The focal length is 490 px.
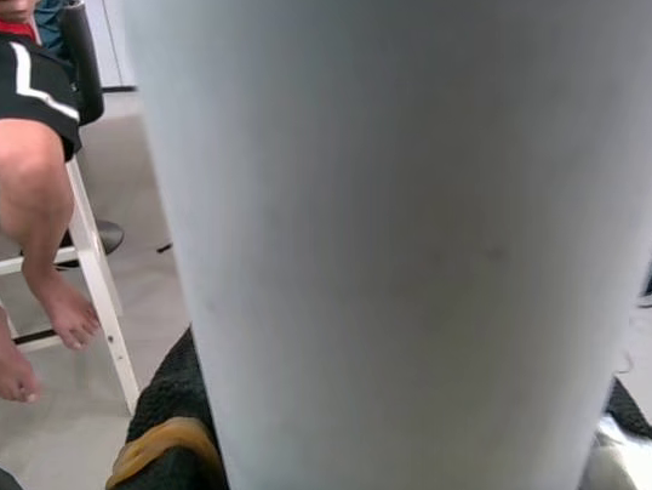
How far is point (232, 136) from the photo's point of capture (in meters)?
0.05

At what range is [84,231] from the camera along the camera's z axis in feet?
2.97

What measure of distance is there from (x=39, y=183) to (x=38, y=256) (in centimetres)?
14.7

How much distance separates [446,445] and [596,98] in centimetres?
4.1

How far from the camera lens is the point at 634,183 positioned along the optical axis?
1.86 inches

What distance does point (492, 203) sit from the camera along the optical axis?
45 millimetres

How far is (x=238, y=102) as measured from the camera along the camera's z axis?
0.04 metres

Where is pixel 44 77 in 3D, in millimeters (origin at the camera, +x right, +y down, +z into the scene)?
(-482, -287, 821)

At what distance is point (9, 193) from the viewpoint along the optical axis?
0.77 meters

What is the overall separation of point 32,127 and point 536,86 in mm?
899

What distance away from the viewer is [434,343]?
0.05 metres

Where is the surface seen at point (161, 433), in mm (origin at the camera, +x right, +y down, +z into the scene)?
(-21, 24, 62)

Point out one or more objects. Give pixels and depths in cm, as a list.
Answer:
- white stool [96, 269]: 93.9 cm
- leg [402, 232]: 4.6 cm

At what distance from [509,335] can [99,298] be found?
3.376 feet

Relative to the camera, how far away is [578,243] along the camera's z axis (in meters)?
0.05
